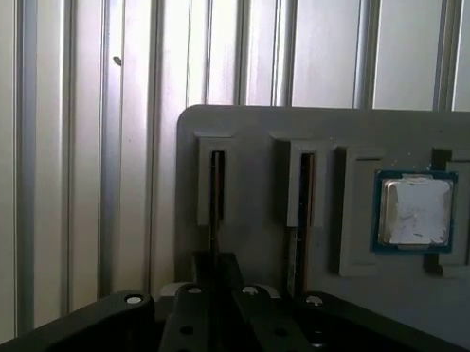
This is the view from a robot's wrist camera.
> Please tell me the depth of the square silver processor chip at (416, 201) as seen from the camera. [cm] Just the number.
15.9
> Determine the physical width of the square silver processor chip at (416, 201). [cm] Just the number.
3.2
